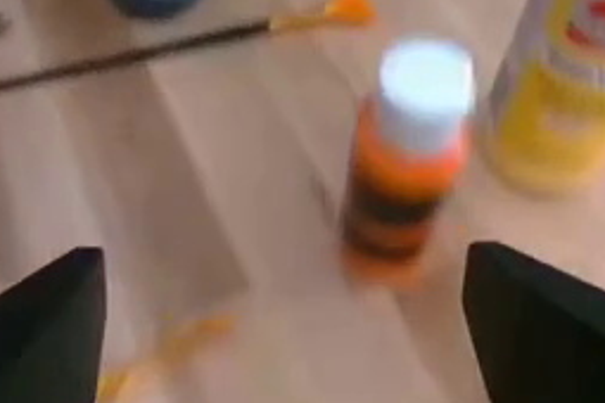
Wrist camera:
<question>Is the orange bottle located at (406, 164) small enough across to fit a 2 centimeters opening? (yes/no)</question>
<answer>No.</answer>
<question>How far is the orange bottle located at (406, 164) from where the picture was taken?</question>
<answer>22.1 centimeters.</answer>
